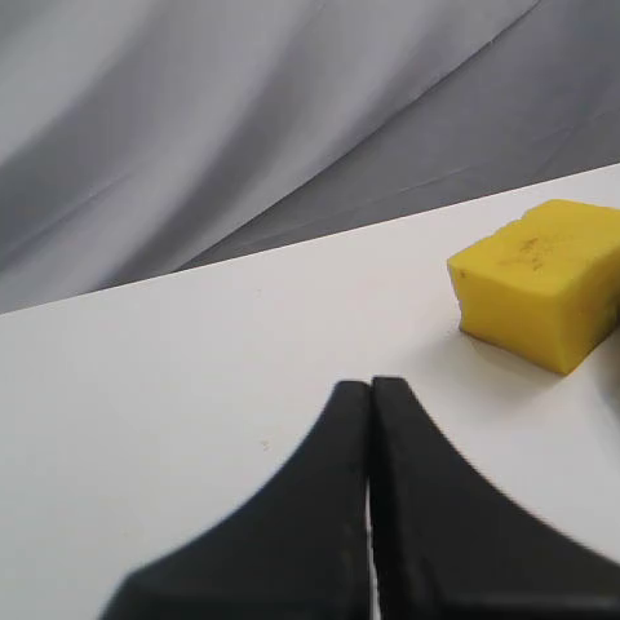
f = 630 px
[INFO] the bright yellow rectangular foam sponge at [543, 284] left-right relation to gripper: Right
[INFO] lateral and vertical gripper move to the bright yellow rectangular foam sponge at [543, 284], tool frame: 10.8 centimetres right, 6.7 centimetres down
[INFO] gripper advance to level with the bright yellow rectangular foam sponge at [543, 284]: 26.3 centimetres
